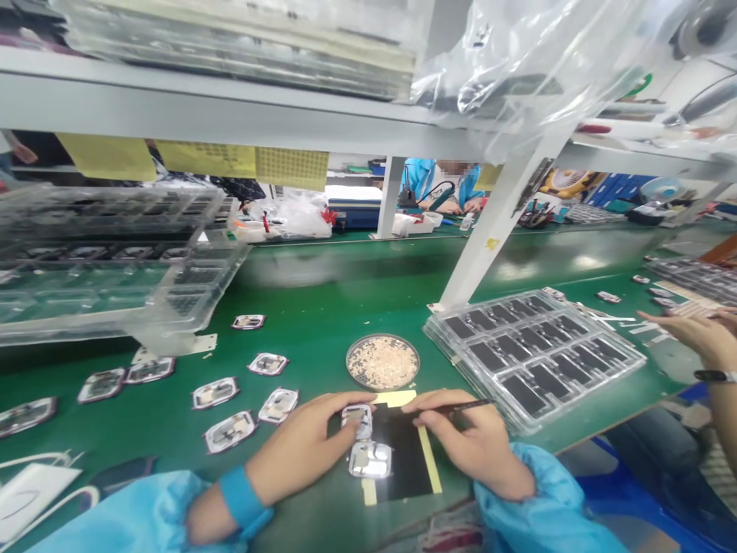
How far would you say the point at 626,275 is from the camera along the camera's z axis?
71.8 centimetres

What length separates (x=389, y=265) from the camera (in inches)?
27.32

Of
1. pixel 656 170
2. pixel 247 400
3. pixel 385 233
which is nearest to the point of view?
pixel 247 400

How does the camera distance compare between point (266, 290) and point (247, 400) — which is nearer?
point (247, 400)

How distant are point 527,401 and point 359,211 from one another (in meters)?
0.767

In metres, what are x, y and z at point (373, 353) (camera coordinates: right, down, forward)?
(0.009, 0.168, 0.397)

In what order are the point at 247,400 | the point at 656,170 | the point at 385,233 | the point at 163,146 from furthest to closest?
the point at 385,233, the point at 163,146, the point at 656,170, the point at 247,400

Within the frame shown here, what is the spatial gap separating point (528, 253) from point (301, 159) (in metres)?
1.273

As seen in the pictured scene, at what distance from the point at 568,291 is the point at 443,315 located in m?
0.461

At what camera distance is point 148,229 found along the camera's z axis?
17.55 inches

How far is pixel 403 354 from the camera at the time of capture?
396mm

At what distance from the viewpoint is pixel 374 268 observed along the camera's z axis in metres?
0.676

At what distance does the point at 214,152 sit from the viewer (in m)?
0.530

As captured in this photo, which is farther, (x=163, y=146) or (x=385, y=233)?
(x=385, y=233)

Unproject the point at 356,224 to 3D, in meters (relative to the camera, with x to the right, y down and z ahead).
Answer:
(-0.039, -0.245, 0.848)

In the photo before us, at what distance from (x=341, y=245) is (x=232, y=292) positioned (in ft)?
1.290

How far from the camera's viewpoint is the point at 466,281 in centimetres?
42.5

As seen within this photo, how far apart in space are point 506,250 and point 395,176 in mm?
834

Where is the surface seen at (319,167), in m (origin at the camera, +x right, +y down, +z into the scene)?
(-0.118, -0.355, 0.591)

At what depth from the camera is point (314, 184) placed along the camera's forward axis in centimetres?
61.3

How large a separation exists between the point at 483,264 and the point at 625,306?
513 millimetres

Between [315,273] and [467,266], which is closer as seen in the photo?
[467,266]

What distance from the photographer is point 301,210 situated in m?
0.674
